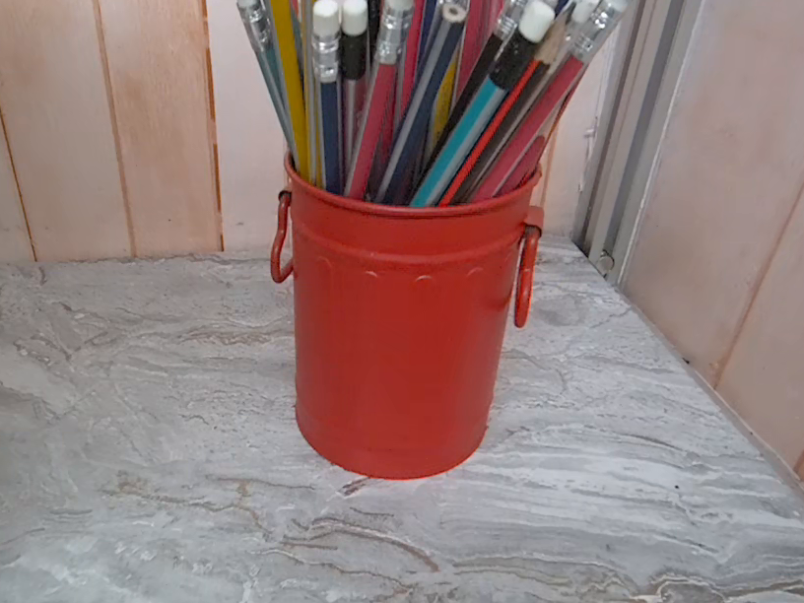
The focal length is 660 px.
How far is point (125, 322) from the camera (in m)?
0.392
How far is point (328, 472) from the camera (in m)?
0.298
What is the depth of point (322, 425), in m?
0.295
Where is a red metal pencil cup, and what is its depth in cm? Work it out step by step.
Position in the image: (398, 339)
Opposite edges: (295, 328), (507, 328)
Apparent size = 507 - 295 = 212 px
True size ≈ 8.7 cm
Depth = focal length · true size / apparent size = 660 · 8.7 / 212 = 27.1 cm
